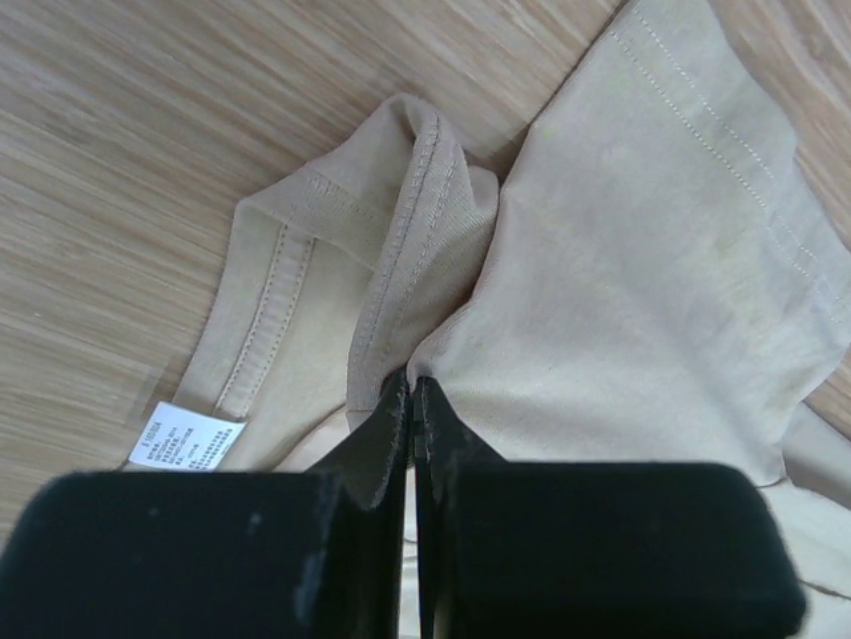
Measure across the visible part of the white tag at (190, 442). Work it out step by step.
Physical span: about 3.0 cm
Opposite edges: (144, 431), (226, 452)
Span in the image = sqrt((226 - 144)^2 + (452 - 431)^2) = 85 px
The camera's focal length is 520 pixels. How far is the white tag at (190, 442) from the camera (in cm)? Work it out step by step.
Distance = focal length * physical span / span in the image = 520 * 3.0 / 85 = 18.4 cm
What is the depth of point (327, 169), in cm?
15.1
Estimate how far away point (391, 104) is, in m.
0.146
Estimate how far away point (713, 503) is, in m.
0.033
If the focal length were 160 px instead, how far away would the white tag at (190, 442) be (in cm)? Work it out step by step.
Distance = focal length * physical span / span in the image = 160 * 3.0 / 85 = 5.6 cm
